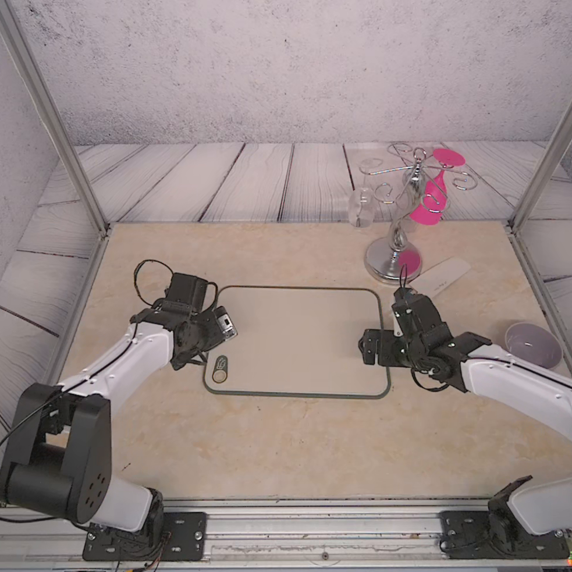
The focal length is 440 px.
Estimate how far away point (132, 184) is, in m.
1.17
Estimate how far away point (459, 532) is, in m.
0.74
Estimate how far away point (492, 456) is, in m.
0.84
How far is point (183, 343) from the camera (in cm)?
67.1
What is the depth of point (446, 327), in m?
0.70
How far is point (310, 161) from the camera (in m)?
1.12
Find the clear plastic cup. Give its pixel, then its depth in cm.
(361, 206), 108.7 cm
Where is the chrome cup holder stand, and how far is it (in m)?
(394, 260), 1.131 m
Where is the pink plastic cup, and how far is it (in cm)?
(436, 195), 102.6 cm
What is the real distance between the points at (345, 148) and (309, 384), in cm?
57.4
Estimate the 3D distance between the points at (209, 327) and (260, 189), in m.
0.48
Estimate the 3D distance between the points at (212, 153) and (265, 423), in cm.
64.4
